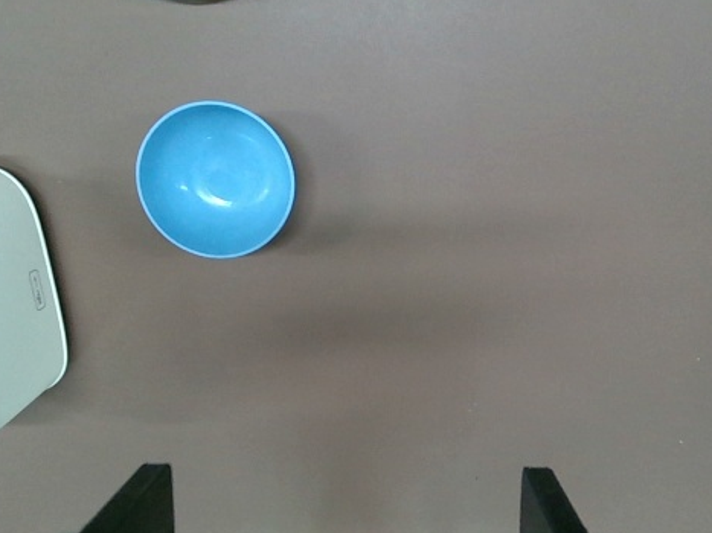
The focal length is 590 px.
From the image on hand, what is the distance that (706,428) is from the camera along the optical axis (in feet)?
2.039

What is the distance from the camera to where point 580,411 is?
0.621 metres

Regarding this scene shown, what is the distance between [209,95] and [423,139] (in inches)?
7.80

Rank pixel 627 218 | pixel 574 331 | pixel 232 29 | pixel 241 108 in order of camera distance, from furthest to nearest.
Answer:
pixel 574 331
pixel 627 218
pixel 232 29
pixel 241 108

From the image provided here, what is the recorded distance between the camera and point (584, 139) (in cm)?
53.7

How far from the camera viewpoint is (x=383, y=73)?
0.527m

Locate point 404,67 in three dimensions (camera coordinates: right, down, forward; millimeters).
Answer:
(44, -178, 525)

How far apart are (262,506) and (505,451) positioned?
0.276 metres

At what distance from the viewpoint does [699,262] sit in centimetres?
56.7

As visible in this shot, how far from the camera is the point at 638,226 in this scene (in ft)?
1.833

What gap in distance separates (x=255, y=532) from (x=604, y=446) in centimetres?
40.2

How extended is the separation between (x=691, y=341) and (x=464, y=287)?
0.809 feet

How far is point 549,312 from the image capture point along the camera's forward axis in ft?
1.930

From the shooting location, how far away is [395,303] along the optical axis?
0.592m

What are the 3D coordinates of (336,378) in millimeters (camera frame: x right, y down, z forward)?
(-20, 116, 618)

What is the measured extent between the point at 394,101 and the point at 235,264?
0.717ft

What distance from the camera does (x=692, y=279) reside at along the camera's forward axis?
0.573 m

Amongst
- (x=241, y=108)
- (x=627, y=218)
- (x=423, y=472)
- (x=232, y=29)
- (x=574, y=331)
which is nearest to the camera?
(x=241, y=108)

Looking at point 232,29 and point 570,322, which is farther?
point 570,322

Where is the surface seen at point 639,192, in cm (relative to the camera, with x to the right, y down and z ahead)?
(27.2, -7.1, 54.9)

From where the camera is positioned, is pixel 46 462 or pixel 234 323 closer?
pixel 234 323

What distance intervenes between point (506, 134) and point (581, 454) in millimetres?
359

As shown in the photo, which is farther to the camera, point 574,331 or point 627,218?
point 574,331
